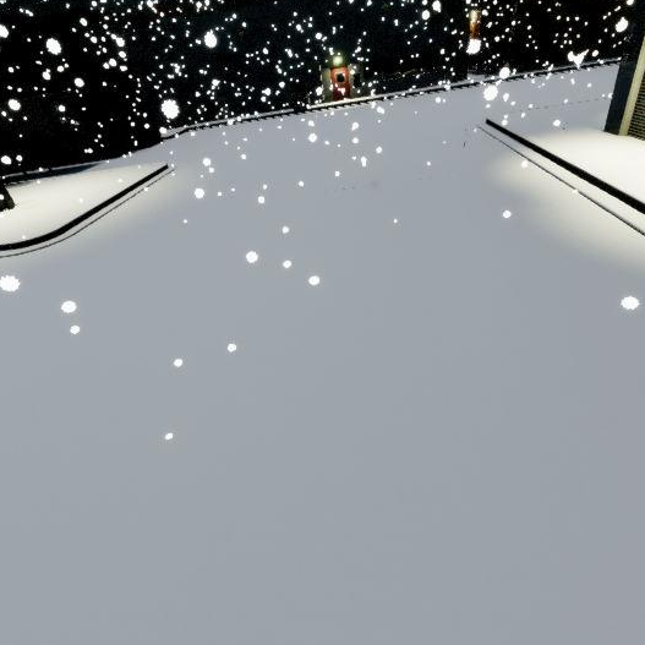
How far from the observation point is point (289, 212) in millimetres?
11523

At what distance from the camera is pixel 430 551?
3.22 meters

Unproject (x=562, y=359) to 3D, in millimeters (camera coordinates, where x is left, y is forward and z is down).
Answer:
(-3024, 4909, 470)

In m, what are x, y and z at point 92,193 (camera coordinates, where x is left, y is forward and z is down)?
(9.60, 16.60, -5.33)

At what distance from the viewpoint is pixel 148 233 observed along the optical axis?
11.8 metres

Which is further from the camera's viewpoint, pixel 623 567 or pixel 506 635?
pixel 623 567

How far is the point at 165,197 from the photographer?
1531 cm

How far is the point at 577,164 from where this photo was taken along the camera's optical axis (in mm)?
10381

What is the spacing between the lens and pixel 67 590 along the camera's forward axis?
3.39m

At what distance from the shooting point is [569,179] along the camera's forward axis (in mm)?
10202

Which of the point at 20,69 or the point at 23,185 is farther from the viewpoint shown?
the point at 20,69

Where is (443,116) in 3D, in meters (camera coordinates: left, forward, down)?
(-6.50, 21.40, -10.98)

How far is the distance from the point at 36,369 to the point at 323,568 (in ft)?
19.4

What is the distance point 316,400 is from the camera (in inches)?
193

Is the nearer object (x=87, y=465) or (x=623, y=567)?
(x=623, y=567)

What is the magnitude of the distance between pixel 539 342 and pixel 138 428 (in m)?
5.38

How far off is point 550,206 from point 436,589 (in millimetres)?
8863

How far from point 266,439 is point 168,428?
4.41ft

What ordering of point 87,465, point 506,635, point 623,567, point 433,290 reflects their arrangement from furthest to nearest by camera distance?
point 433,290 → point 87,465 → point 623,567 → point 506,635

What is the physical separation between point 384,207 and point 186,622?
980 centimetres

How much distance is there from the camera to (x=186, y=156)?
911 inches

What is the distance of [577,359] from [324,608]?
13.4ft

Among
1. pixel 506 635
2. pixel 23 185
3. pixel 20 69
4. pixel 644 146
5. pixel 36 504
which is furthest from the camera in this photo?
pixel 20 69
